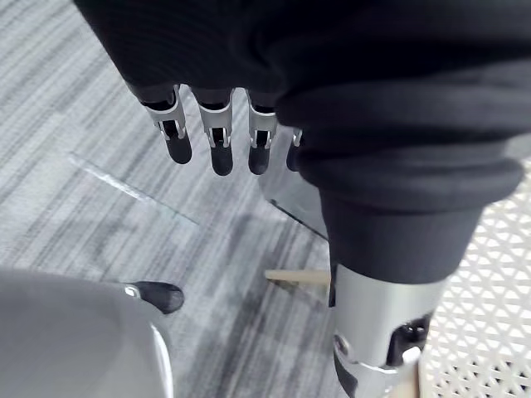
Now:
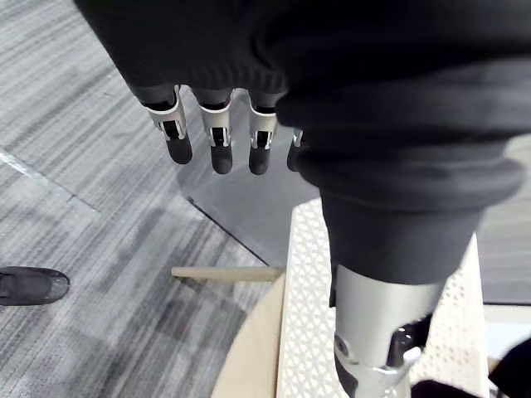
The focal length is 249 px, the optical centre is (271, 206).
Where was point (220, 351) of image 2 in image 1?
[321, 354]
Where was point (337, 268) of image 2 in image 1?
on the gripper
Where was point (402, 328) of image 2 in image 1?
on the gripper
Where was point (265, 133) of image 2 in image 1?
on the gripper
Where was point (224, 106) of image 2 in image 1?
on the gripper
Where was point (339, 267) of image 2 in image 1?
on the gripper
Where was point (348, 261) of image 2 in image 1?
on the gripper
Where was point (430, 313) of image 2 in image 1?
on the gripper
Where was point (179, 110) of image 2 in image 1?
on the gripper
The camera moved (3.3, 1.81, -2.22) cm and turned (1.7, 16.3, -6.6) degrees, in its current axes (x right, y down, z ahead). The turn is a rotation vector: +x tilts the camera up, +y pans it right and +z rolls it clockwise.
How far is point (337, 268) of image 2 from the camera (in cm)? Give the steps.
Same point in image 1: it moves with the camera, so can't triangulate
Depth ≈ 7.5 cm
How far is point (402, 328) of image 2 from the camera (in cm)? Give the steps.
Same point in image 1: it moves with the camera, so can't triangulate
Depth ≈ 7.1 cm
